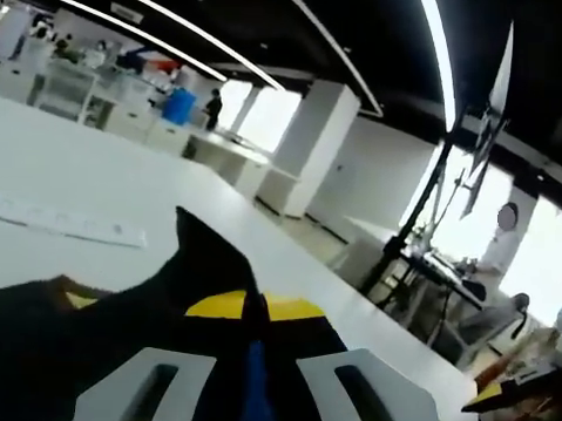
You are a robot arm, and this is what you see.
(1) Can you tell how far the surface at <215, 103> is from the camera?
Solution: approximately 4235 millimetres
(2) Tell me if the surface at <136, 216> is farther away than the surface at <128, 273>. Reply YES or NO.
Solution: YES
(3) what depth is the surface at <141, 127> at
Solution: approximately 1821 millimetres
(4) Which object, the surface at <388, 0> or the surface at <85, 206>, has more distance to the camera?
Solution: the surface at <388, 0>
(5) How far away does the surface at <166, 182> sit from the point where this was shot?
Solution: approximately 575 millimetres
